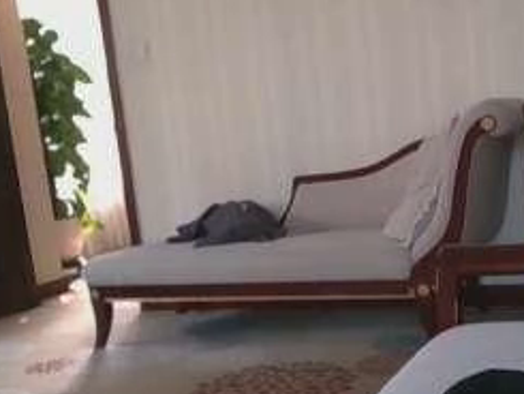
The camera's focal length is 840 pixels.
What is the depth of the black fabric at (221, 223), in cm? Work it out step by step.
Physical size ≈ 48.0 cm
Edges: (177, 228), (277, 218)
Apparent size = √((277 − 177)² + (228 − 218)²) = 100 px
Distance = focal length × physical size / apparent size = 840 × 48.0 / 100 = 403.2 cm
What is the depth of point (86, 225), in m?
5.274
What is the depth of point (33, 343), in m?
3.826
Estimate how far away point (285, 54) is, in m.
3.892
